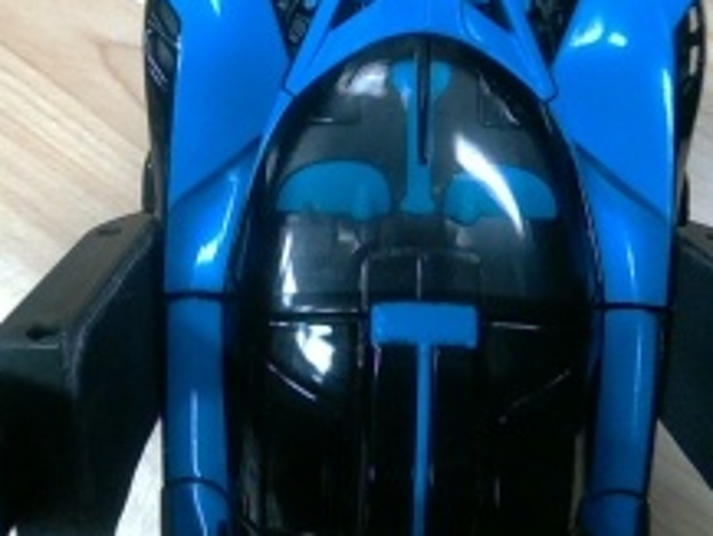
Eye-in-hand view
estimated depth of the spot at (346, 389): 7.1 cm
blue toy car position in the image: (425, 159)
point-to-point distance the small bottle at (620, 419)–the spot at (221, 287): no small bottle visible
